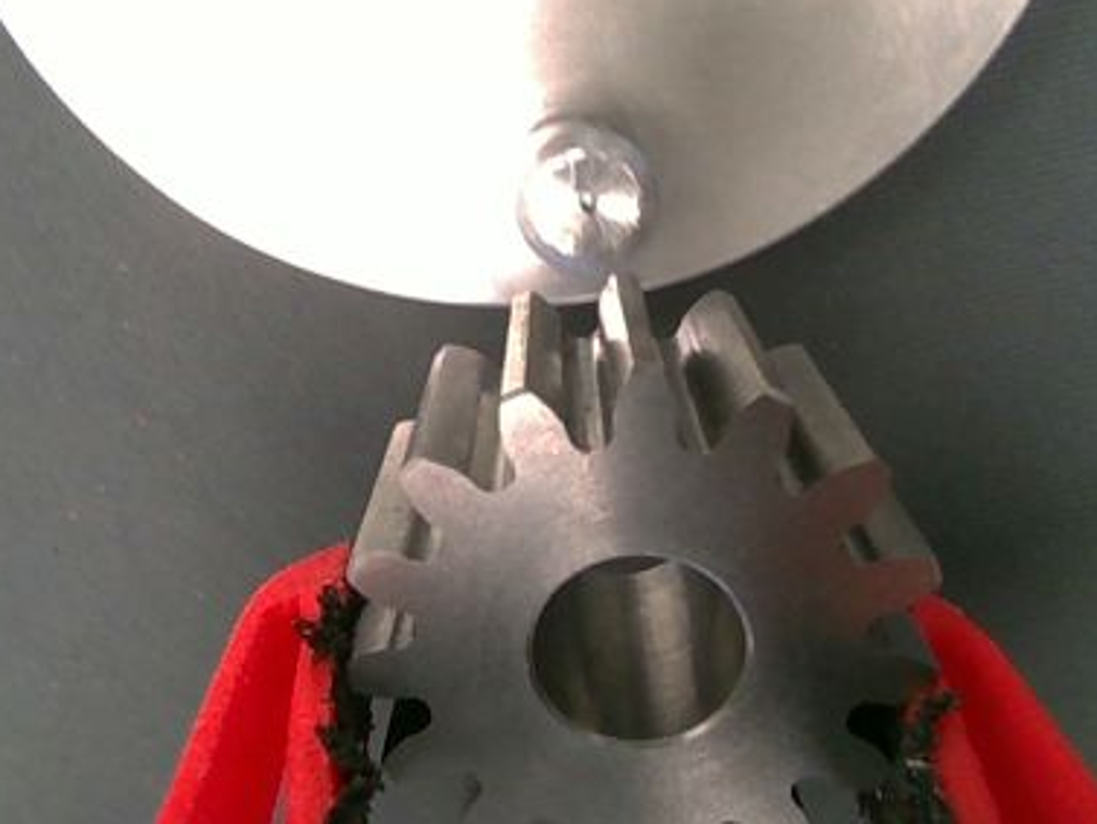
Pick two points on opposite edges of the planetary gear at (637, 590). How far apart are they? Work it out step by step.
Physical size ≈ 4.0 cm
Edge pixels: (394, 756), (859, 440)
Apparent size = √((859 - 394)² + (756 - 440)²) = 562 px
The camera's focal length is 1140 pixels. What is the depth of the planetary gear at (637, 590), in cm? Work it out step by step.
Distance from the camera = focal length · physical size / apparent size = 1140 · 4.0 / 562 = 8.1 cm
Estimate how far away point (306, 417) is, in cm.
14.8
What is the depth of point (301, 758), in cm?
7.6
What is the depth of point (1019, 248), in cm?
14.1
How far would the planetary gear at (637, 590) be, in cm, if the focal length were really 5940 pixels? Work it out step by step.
Distance from the camera = focal length · physical size / apparent size = 5940 · 4.0 / 562 = 42.3 cm
